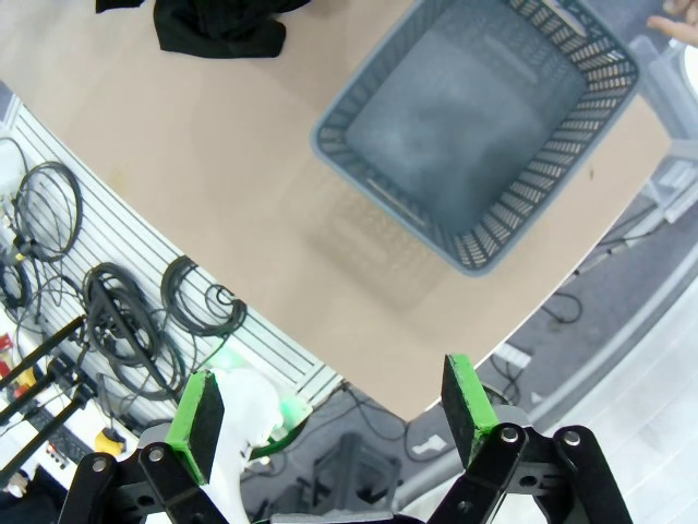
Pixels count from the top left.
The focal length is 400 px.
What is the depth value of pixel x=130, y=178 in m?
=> 0.532 meters
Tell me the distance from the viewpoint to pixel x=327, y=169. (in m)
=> 0.494 meters
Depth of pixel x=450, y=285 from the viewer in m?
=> 0.519 meters
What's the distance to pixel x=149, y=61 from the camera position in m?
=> 0.472 meters
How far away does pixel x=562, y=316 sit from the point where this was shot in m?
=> 1.440 meters
